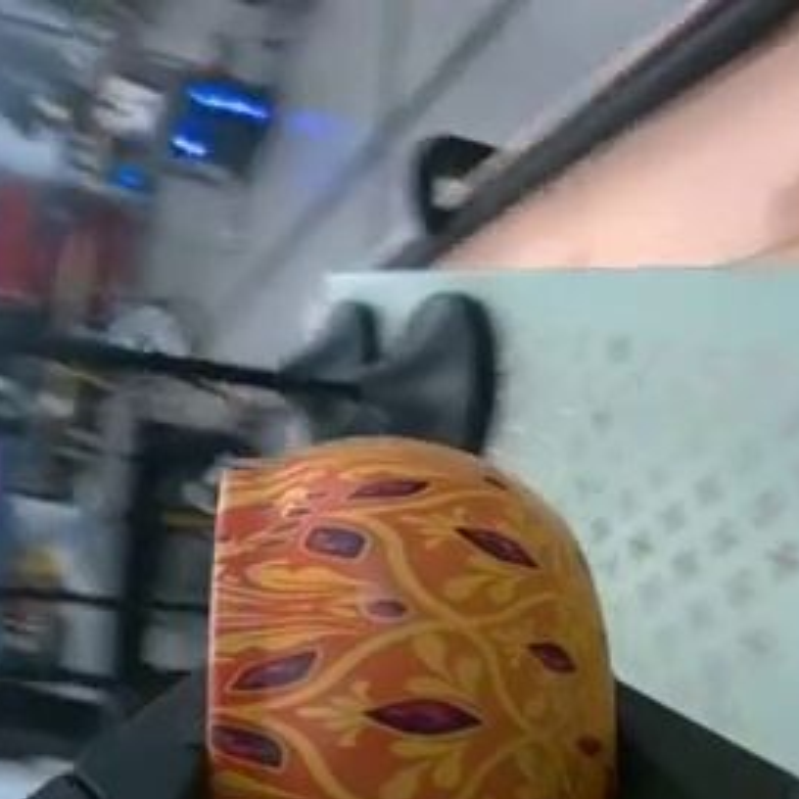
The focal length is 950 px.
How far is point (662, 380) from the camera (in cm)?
19.9
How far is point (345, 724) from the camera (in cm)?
7.8
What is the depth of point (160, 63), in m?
4.188
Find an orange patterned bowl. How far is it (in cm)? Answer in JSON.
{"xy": [409, 644], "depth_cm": 8.0}
